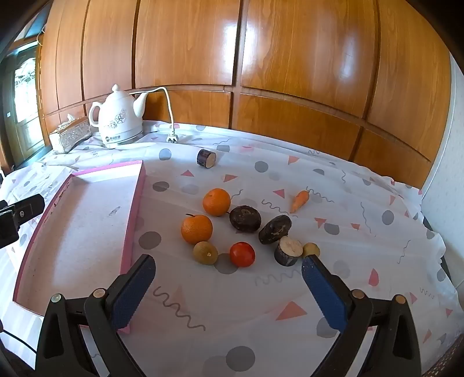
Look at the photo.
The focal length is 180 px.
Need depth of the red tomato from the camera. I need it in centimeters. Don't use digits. Twenty centimetres
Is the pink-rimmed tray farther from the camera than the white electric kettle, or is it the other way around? The white electric kettle
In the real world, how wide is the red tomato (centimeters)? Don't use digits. Three centimetres
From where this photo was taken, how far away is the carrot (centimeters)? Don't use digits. Thirty centimetres
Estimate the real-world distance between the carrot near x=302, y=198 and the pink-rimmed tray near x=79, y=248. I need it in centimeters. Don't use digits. Thirty-seven centimetres
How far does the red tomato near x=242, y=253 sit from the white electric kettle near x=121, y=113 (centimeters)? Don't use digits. Fifty centimetres
